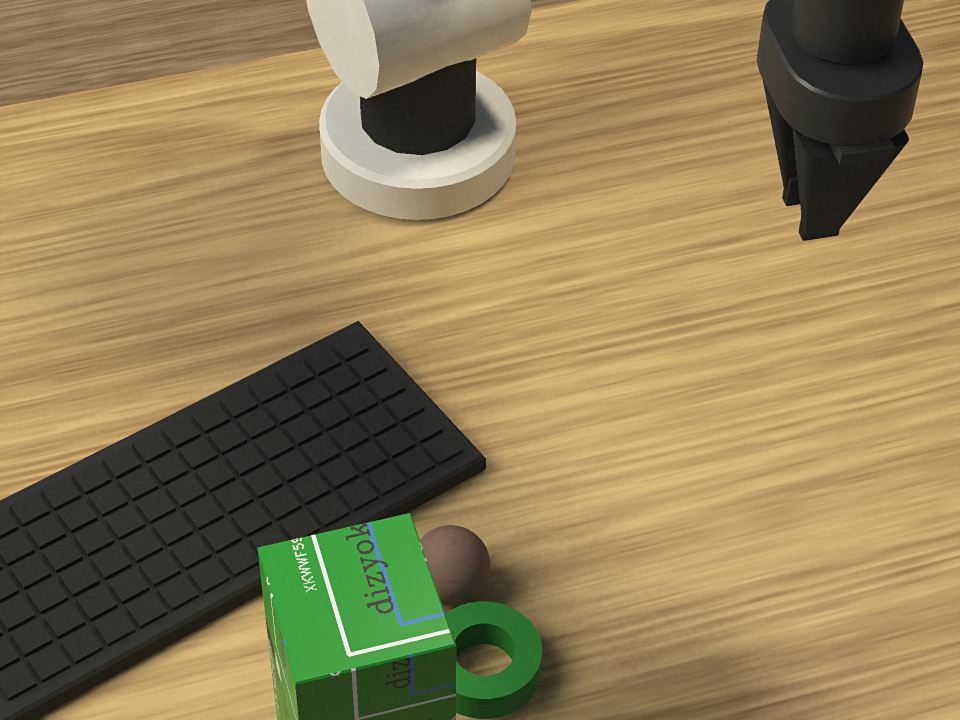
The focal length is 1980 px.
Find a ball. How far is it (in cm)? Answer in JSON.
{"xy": [456, 563], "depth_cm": 103.4}
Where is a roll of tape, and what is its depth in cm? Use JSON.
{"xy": [510, 639], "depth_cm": 103.0}
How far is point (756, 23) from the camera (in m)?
1.40
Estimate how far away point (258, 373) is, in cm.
115.4
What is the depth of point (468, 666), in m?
1.04
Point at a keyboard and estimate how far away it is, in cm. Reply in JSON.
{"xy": [206, 510], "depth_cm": 108.3}
